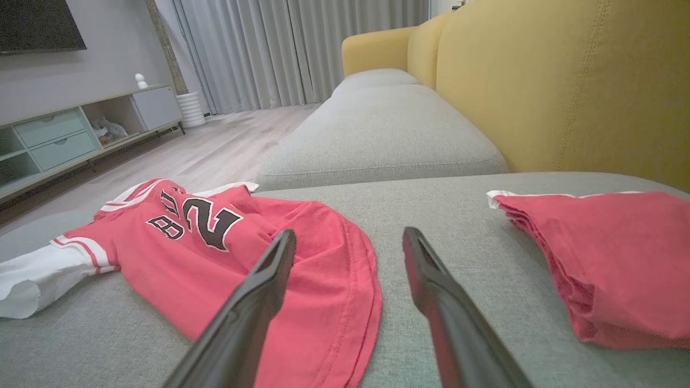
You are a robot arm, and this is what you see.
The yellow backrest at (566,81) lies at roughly 42cm from the camera.
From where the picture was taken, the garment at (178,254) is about 23cm away.
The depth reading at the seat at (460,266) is 21cm.
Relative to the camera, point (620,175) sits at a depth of 36cm.
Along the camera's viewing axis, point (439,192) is 33cm out.
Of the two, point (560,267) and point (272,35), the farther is point (272,35).
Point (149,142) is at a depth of 260cm.
